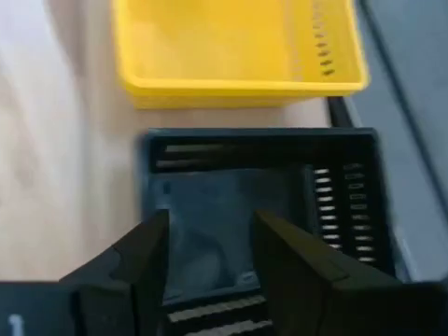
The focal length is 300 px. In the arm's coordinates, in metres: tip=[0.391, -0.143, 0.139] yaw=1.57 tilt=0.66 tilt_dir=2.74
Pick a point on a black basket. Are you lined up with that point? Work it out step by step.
Black basket: pixel (346, 187)
Spot straight below the gripper: (142, 232)
Error right in the image ≈ 0.144 m
Error up in the image ≈ 0.034 m
Image right, in the arm's axes = (cos(yaw), sin(yaw)) = (cos(1.57), sin(1.57)) = (0.001, 1.000)
Image up, in the arm's axes = (-sin(yaw), cos(yaw)) = (-1.000, 0.001)
Move = error right × image right + error up × image up = 0.144 × (0.001, 1.000) + 0.034 × (-1.000, 0.001) = (-0.034, 0.144) m
New position = tip + move = (0.391, -0.143) + (-0.034, 0.144) = (0.357, 0.001) m
Distance to move = √((-0.034)² + 0.144²) = 0.148 m
Lined up (within 0.02 m)? 0.148 ≥ 0.02, so no
